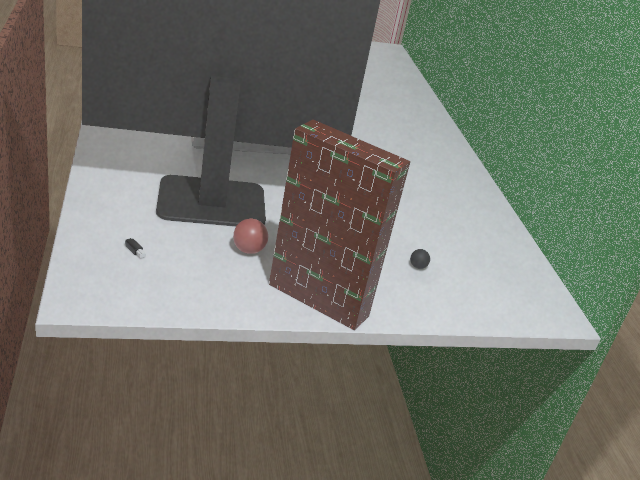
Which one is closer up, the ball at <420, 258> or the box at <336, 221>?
The box.
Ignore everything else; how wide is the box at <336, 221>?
About 0.19m.
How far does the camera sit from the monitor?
About 1.40m.
